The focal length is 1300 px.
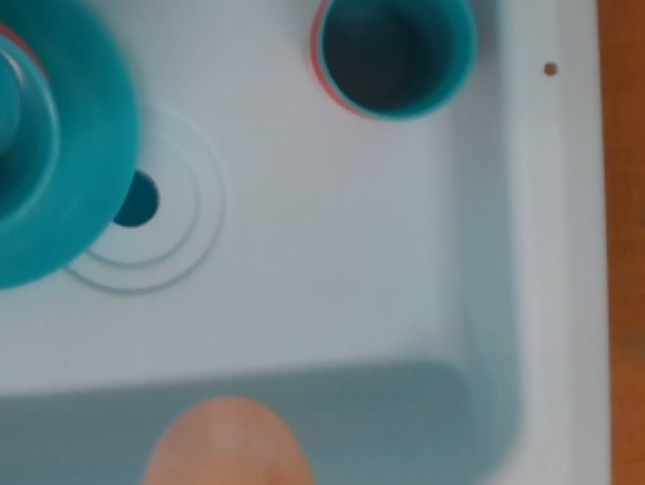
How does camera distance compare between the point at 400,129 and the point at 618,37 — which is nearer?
the point at 400,129

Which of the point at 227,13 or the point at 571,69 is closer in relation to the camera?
the point at 571,69

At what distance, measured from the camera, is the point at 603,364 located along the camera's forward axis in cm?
36.9

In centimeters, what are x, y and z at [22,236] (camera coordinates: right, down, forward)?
(-8.9, -0.2, 38.2)

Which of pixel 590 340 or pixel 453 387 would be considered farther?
pixel 453 387

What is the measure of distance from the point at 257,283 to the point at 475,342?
0.227 feet

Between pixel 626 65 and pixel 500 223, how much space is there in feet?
0.375

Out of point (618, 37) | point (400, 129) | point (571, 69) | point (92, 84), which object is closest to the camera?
point (571, 69)

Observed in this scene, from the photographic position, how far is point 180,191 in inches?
15.81

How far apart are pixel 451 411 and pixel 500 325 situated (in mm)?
43

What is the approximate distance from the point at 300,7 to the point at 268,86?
26mm

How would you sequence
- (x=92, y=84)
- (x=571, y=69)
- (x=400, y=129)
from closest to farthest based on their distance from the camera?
(x=571, y=69) < (x=92, y=84) < (x=400, y=129)

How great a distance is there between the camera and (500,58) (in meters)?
0.350

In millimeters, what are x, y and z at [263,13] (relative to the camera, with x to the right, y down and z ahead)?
(-18, -70, 396)

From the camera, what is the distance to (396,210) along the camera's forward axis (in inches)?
16.20

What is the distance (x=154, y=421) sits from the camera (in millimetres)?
407

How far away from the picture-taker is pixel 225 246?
0.407m

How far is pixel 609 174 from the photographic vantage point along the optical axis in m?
0.458

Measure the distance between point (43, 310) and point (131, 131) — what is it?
64 millimetres

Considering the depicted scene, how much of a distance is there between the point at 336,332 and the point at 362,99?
76 millimetres

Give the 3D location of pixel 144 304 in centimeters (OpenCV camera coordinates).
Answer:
(-5.6, 1.9, 40.6)

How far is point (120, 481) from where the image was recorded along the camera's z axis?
0.386 meters

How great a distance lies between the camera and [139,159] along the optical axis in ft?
1.305
